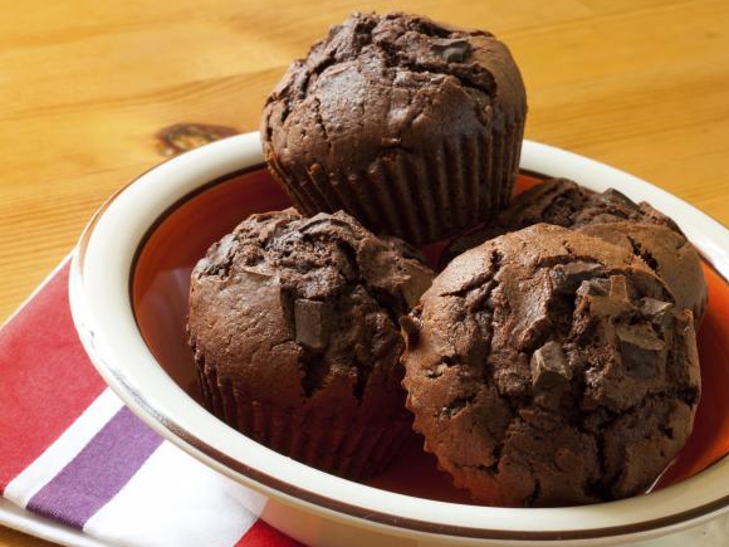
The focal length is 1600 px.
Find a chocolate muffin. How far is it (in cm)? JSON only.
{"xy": [551, 370], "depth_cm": 38.8}
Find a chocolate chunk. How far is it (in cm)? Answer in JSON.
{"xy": [640, 351], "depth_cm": 39.8}
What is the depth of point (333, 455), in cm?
43.8
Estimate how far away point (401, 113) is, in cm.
45.0
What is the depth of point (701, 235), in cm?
49.8
